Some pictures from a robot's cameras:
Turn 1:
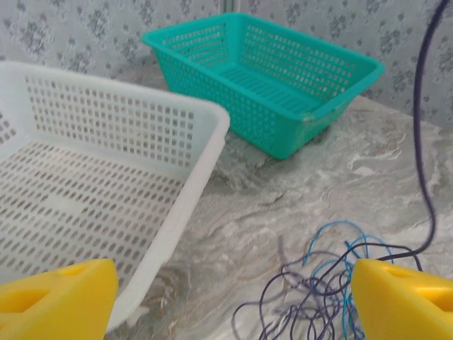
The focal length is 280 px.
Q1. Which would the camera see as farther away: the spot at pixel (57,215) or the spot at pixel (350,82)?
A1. the spot at pixel (350,82)

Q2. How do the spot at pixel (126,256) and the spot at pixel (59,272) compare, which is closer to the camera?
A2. the spot at pixel (59,272)

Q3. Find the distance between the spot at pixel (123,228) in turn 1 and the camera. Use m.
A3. 0.315m

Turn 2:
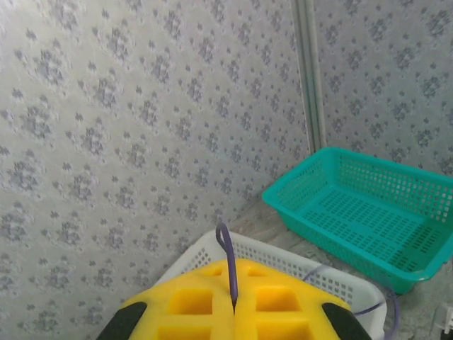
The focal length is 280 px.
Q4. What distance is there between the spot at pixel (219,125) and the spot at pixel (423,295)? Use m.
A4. 0.515m

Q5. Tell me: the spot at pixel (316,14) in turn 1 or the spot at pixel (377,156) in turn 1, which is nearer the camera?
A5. the spot at pixel (377,156) in turn 1

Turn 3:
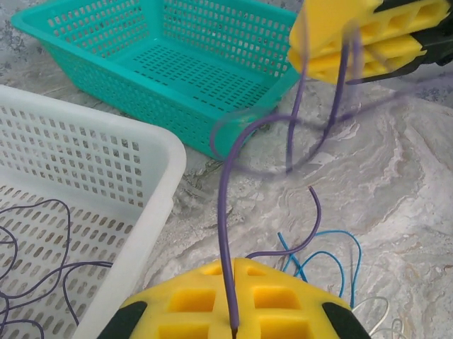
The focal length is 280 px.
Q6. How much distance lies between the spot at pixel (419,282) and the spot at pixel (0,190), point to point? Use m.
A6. 0.445m

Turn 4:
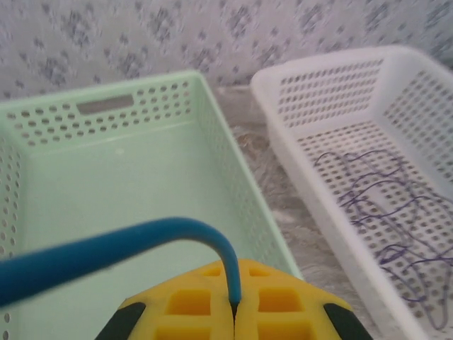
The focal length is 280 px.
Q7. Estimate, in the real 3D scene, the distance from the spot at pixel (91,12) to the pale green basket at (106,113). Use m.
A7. 0.142m

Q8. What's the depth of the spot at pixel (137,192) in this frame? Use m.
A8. 0.344m

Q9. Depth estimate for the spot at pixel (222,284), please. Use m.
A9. 0.072m

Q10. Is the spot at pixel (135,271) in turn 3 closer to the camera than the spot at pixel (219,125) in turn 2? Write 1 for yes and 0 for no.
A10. 1

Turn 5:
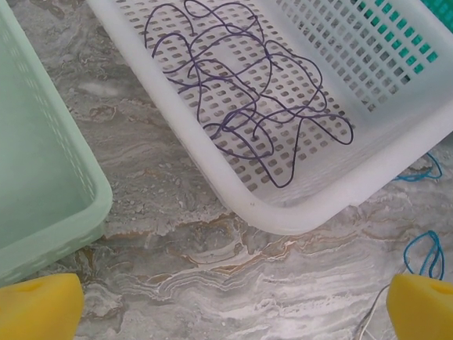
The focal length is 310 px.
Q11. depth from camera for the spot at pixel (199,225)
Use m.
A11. 0.247m

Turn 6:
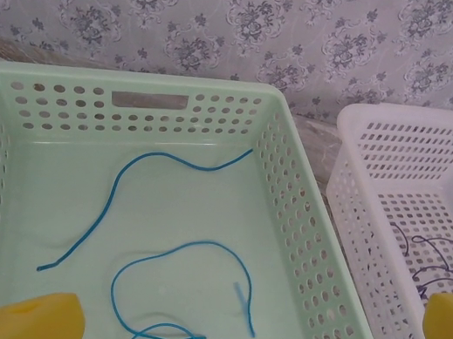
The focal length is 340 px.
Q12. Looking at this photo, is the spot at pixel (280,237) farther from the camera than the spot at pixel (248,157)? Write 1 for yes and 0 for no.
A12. 0

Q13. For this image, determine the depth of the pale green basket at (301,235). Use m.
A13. 0.299m

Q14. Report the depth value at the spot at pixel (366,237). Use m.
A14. 0.296m

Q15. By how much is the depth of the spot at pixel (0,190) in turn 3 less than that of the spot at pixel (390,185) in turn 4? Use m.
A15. 0.071m

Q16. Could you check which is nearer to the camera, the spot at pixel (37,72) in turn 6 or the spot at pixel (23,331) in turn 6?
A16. the spot at pixel (23,331) in turn 6

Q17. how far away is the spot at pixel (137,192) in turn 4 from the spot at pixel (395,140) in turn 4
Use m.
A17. 0.380m

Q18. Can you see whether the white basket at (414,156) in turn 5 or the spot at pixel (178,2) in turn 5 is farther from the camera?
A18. the spot at pixel (178,2) in turn 5

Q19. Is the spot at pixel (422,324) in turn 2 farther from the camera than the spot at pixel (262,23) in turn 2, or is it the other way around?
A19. the spot at pixel (262,23) in turn 2

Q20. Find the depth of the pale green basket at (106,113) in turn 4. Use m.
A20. 0.360m

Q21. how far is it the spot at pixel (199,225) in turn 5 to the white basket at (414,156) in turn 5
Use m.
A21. 0.161m

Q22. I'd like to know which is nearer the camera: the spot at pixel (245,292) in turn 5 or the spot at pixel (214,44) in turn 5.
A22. the spot at pixel (245,292) in turn 5

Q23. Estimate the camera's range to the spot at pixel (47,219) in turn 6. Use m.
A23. 0.294m

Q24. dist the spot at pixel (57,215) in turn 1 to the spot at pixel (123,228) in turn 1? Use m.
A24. 0.082m

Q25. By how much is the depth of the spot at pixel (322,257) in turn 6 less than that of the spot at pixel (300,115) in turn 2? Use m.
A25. 0.584m

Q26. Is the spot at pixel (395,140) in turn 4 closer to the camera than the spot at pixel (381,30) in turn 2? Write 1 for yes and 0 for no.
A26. 1

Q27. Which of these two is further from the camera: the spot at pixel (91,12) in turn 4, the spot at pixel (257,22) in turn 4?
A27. the spot at pixel (257,22) in turn 4

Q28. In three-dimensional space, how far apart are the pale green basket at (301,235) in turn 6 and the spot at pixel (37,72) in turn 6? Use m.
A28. 0.256m

